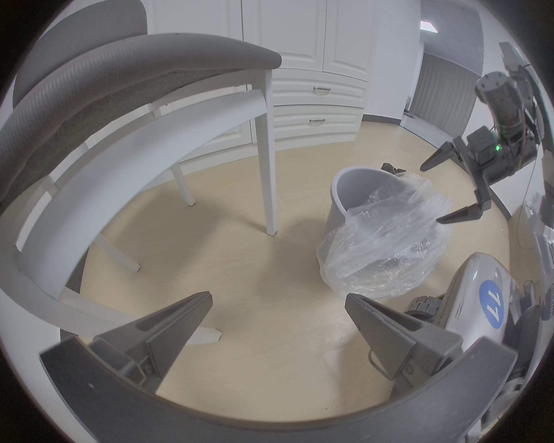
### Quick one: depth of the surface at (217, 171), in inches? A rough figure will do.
Seen from the camera, the surface at (217, 171) lies at a depth of 28 in.

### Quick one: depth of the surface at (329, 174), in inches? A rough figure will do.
Seen from the camera, the surface at (329, 174) lies at a depth of 27 in.

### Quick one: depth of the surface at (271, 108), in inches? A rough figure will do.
Seen from the camera, the surface at (271, 108) lies at a depth of 8 in.

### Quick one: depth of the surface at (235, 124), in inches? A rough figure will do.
Seen from the camera, the surface at (235, 124) lies at a depth of 6 in.

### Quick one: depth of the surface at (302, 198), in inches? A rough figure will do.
Seen from the camera, the surface at (302, 198) lies at a depth of 23 in.

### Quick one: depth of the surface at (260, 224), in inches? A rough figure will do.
Seen from the camera, the surface at (260, 224) lies at a depth of 20 in.

